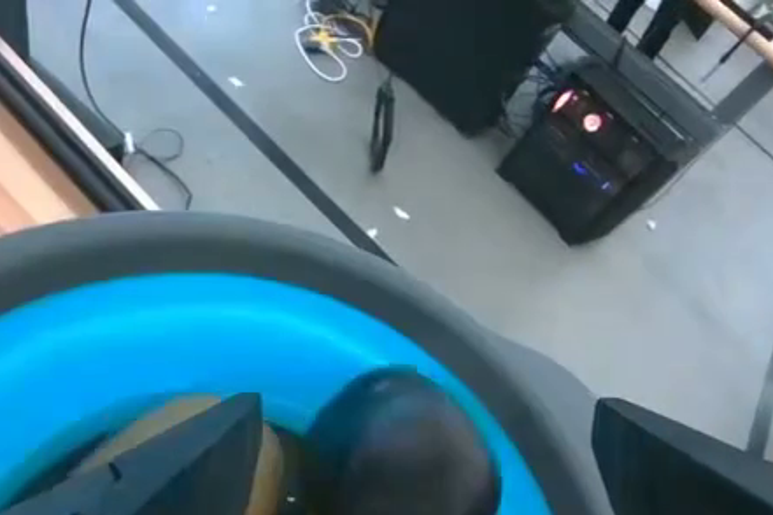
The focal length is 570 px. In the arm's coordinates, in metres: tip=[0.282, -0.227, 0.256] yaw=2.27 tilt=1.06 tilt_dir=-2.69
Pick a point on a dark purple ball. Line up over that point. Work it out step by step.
Dark purple ball: at (398, 459)
Spot straight below the gripper: (343, 502)
Error right in the image ≈ 0.012 m
Error up in the image ≈ 0.011 m
Image right, in the arm's axes = (cos(yaw), sin(yaw)) = (cos(2.27), sin(2.27)) = (-0.644, 0.765)
Image up, in the arm's axes = (-sin(yaw), cos(yaw)) = (-0.765, -0.644)
Move = error right * image right + error up * image up = 0.012 * (-0.644, 0.765) + 0.011 * (-0.765, -0.644) = (-0.016, 0.002) m
Target = tip + move = (0.282, -0.227) + (-0.016, 0.002) = (0.266, -0.225) m
Distance to move = sqrt((-0.016)^2 + 0.002^2) = 0.016 m
Already lined up (within 0.02 m)? 0.016 < 0.02, so yes
